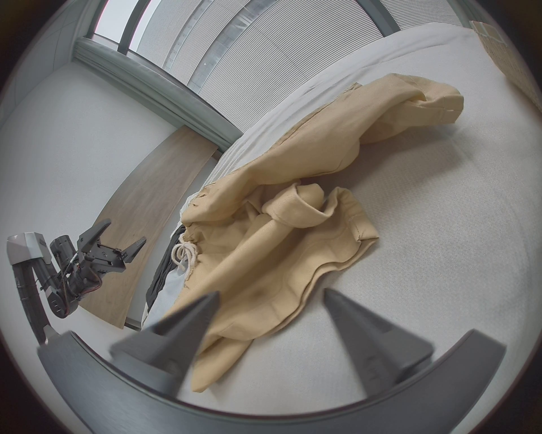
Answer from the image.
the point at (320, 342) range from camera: 73 mm
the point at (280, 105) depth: 655 mm
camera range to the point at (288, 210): 91 mm
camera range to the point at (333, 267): 91 mm
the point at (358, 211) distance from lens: 97 mm
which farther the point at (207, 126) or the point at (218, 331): the point at (207, 126)
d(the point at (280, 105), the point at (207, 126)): 723 mm
